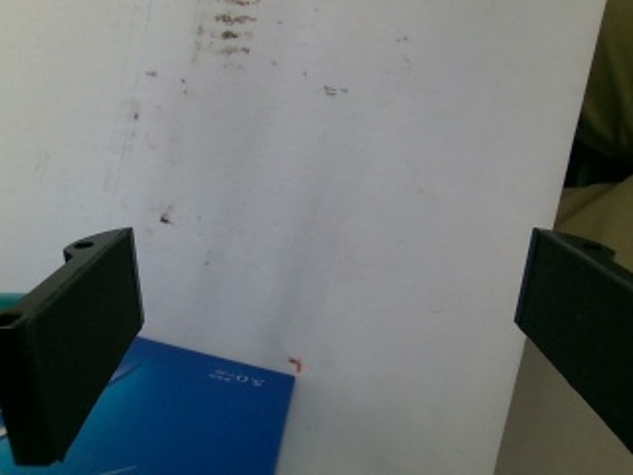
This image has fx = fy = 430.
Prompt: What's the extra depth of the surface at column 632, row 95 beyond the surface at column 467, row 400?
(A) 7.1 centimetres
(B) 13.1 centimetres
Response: B

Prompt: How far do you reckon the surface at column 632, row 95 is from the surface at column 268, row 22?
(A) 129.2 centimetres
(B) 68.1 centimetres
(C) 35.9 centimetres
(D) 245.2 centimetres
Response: C

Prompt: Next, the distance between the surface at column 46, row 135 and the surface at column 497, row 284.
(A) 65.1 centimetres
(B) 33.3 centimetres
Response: B

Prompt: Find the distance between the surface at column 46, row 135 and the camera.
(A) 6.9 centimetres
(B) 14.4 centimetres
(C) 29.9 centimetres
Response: C

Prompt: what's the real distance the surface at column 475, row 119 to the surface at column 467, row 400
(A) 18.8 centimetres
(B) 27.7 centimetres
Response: A

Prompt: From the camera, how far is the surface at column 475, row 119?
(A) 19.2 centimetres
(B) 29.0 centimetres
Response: B

